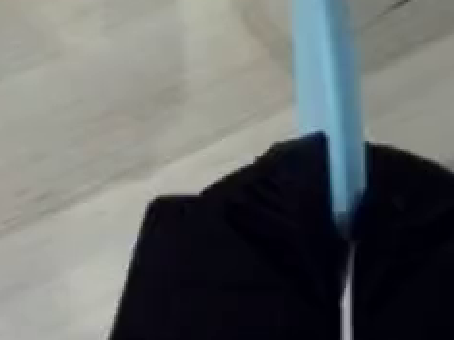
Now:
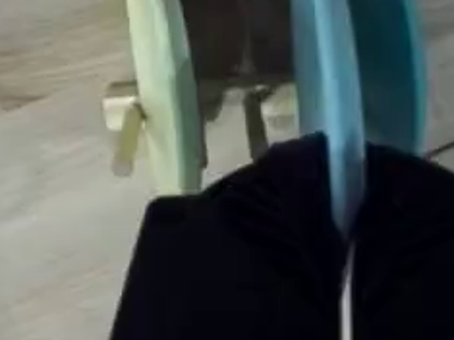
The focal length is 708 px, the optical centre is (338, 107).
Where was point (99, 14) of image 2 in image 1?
out of view
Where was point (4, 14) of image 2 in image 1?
out of view
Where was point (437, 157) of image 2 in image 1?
out of view
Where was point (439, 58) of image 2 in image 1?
out of view
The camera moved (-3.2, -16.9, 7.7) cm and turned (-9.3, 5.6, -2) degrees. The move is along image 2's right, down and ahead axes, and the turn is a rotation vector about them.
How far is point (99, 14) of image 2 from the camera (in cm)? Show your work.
Same point in image 1: out of view, so can't triangulate
Depth by eye ≈ 30.3 cm
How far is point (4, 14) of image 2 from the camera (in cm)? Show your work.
Same point in image 1: out of view, so can't triangulate
Depth by eye ≈ 29.6 cm
